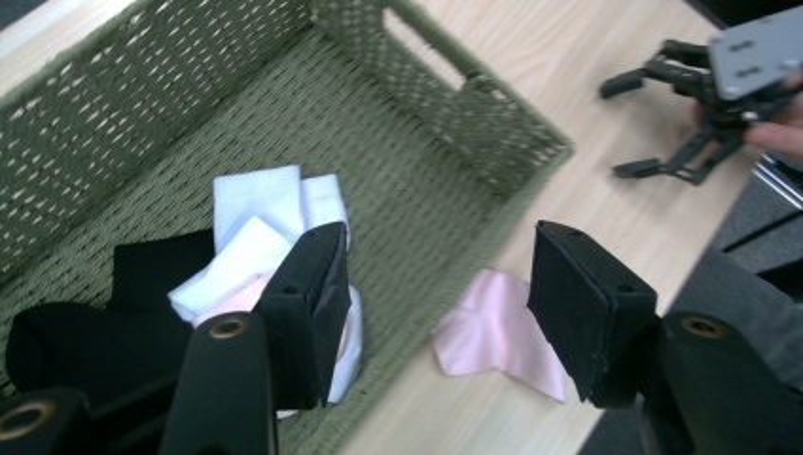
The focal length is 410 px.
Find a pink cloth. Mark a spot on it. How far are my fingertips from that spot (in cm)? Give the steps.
Where the fingertips would meet: at (436, 255), depth ≈ 11.4 cm
Pink cloth: at (489, 336), depth ≈ 35.1 cm
Ahead = object depth − fingertip depth = 35.1 − 11.4 = 23.7 cm
Right of the fingertips ≈ 6.5 cm
Down from the fingertips ≈ 8.5 cm
Straight-line distance = √(ahead² + right² + down²) = √(23.7² + 6.5² + 8.5²) = 26.0 cm
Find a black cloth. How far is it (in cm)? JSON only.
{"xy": [99, 351], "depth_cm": 28.5}
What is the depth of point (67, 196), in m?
0.297
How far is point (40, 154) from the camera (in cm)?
25.7
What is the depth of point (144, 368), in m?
0.287
